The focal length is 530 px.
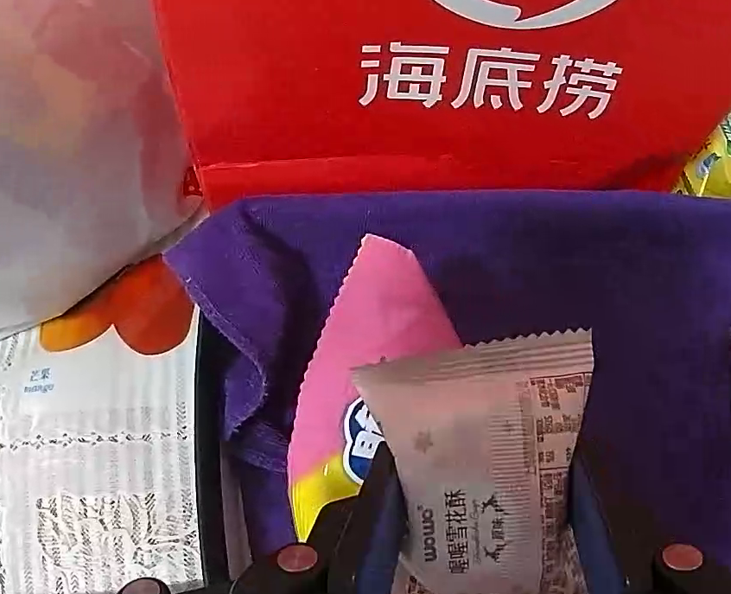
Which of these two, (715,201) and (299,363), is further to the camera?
(715,201)

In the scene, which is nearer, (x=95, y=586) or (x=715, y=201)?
(x=95, y=586)

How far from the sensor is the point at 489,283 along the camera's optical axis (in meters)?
0.228

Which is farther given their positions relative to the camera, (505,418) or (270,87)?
(270,87)

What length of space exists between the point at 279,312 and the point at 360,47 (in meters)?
0.096

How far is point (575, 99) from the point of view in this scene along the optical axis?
0.180 metres

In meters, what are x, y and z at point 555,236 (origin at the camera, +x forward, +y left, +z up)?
(0.228, -0.085, 0.028)

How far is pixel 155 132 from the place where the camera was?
219 mm

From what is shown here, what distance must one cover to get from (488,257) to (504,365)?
11.9 centimetres

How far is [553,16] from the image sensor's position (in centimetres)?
15.1

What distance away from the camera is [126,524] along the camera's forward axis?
0.178 meters

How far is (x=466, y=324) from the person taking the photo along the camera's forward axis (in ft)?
0.717

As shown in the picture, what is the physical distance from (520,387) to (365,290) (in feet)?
0.187

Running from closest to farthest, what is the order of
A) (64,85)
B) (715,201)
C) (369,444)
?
1. (369,444)
2. (64,85)
3. (715,201)

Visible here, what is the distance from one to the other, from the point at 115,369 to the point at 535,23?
21.0 cm

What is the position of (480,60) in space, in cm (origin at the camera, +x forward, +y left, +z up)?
(16.8, -3.6, 8.2)

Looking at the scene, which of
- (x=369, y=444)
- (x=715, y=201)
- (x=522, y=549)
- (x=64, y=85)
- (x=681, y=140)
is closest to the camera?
(x=522, y=549)

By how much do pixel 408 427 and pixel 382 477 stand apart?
0.048ft

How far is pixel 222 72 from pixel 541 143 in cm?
12.6

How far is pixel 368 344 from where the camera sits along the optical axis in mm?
145

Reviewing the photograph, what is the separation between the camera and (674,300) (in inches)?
8.90

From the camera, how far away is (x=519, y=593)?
0.107 meters

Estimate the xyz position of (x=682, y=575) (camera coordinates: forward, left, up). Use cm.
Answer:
(6.2, -4.6, -4.3)
